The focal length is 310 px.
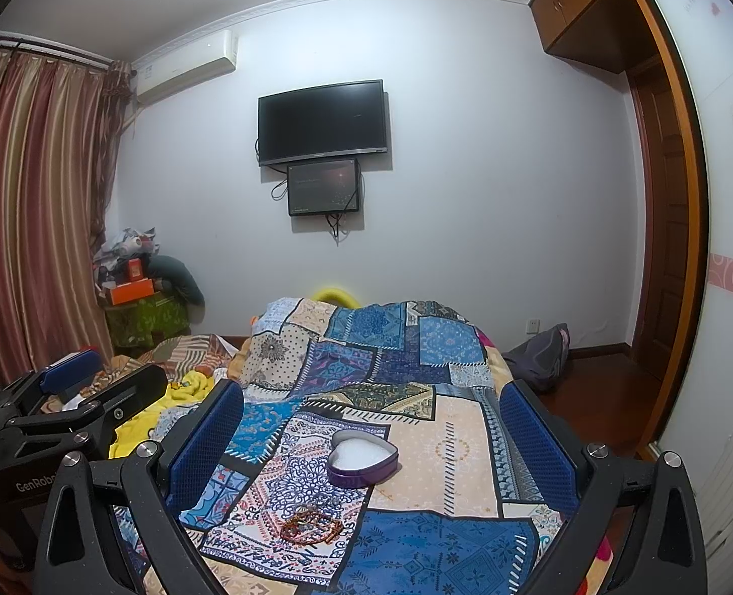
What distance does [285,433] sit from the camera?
0.46 metres

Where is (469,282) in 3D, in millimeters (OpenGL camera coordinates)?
(582, 82, -1687)

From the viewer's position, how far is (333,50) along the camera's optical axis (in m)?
1.41

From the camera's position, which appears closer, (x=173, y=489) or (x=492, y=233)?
(x=173, y=489)

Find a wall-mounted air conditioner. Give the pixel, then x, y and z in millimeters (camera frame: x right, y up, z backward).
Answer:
(188,66), at (-1177, 1523, -1361)

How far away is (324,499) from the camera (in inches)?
13.10

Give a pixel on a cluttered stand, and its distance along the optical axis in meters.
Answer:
(145, 312), 1.443 meters

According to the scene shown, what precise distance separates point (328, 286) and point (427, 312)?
86.6cm

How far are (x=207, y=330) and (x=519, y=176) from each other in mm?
2186

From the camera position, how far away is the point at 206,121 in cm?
158.7

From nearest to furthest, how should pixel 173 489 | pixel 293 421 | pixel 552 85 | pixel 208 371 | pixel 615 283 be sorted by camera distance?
pixel 173 489
pixel 293 421
pixel 208 371
pixel 552 85
pixel 615 283

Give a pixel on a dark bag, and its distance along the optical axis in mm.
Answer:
(545, 357), 1413 mm

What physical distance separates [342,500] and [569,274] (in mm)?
1840

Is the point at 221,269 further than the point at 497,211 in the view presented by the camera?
Yes

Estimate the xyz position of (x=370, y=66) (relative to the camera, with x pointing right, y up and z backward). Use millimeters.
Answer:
(23, 1328, -1425)

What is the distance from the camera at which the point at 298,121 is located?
1.48 meters

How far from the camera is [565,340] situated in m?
1.46

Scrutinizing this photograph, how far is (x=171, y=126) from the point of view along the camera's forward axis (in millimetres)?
1610

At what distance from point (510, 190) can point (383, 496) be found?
165.9 cm

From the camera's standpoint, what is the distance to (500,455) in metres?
0.40
